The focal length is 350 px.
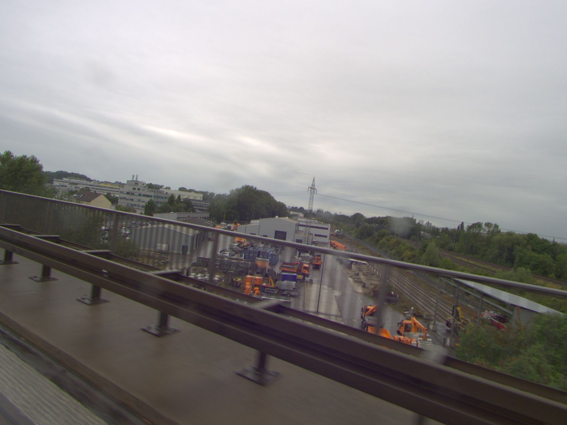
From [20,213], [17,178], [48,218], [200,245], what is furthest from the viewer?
[17,178]

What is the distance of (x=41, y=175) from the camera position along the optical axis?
59720 millimetres

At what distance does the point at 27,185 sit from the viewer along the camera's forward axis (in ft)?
182

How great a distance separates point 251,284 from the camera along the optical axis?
6163cm

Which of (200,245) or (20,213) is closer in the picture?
(200,245)

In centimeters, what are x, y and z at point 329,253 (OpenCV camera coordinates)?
(48, 42, 362)

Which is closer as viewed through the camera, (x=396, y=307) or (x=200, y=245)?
(x=200, y=245)

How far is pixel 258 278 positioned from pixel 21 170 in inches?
1582

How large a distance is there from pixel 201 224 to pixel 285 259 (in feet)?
4.49

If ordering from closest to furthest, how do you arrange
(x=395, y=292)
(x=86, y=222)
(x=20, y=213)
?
1. (x=86, y=222)
2. (x=20, y=213)
3. (x=395, y=292)

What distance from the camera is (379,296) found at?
6960 cm

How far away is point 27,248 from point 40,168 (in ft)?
212

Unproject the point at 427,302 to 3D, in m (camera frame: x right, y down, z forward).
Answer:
(31.03, 18.51, 72.81)

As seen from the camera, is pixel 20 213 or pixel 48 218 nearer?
pixel 48 218

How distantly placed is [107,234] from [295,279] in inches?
2670

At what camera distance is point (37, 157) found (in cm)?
5984

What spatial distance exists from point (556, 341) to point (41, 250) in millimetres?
24580

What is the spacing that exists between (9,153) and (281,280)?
159 feet

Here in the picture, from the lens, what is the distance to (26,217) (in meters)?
7.85

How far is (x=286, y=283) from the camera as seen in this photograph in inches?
2603

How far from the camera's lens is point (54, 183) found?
75.3 metres

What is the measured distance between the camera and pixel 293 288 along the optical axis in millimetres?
66368

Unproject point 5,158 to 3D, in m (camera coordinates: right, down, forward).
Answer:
(-42.33, -7.83, 56.11)
